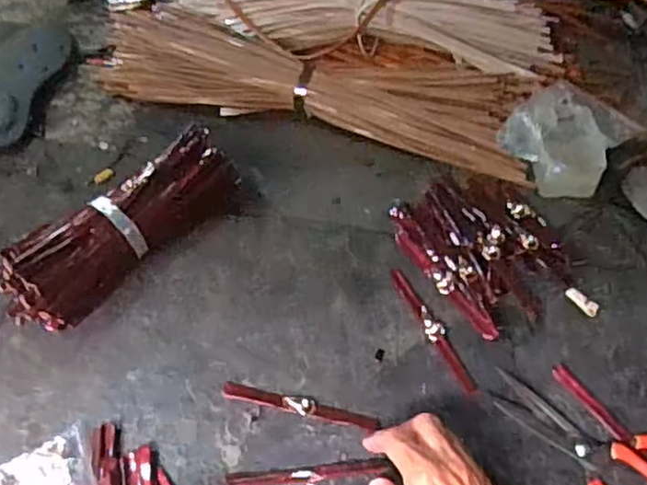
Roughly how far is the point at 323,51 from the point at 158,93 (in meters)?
0.208

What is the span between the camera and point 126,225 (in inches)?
25.98

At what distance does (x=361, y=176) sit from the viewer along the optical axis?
2.532ft

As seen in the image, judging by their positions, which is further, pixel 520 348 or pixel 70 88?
pixel 70 88

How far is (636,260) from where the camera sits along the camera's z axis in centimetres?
67.5

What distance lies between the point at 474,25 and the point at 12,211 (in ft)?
1.931

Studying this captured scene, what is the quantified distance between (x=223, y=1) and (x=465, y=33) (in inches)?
12.29

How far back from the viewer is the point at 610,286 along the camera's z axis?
0.652m

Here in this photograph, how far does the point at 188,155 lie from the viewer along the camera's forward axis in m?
0.710

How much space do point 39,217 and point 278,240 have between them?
0.865 feet

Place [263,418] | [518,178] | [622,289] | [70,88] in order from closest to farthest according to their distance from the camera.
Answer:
[263,418]
[622,289]
[518,178]
[70,88]

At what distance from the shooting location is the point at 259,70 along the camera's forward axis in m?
0.812

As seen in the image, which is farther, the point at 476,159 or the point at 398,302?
the point at 476,159

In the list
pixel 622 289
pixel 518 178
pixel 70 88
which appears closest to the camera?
pixel 622 289

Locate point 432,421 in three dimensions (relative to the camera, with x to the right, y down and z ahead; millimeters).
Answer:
(84, 139, 523)

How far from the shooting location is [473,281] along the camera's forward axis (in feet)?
2.118

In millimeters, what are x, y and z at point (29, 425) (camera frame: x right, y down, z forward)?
(-264, 165, 599)

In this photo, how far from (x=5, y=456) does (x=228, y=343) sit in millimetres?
215

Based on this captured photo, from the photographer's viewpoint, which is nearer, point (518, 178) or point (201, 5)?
point (518, 178)

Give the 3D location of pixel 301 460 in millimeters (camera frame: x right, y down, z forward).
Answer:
(-19, 186, 574)

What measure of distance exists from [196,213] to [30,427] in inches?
10.22

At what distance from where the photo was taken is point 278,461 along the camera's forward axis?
573 millimetres

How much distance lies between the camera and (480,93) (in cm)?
81.5
